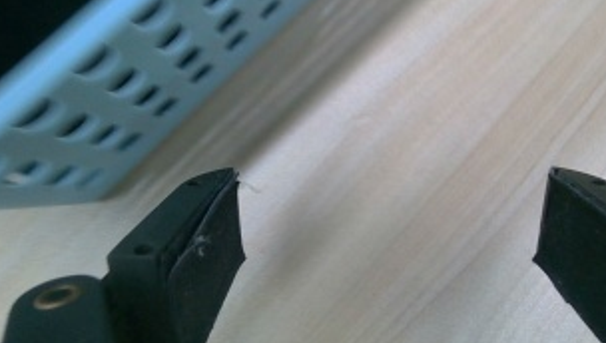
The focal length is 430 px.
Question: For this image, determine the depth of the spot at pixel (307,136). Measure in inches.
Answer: 6.3 inches

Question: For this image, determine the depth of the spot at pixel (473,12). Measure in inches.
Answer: 6.5 inches

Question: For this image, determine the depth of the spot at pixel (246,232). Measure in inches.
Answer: 6.2 inches

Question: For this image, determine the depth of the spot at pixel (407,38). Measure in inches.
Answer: 6.4 inches

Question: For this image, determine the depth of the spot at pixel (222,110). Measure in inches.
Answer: 6.3 inches

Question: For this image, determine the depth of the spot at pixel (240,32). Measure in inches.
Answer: 5.3 inches

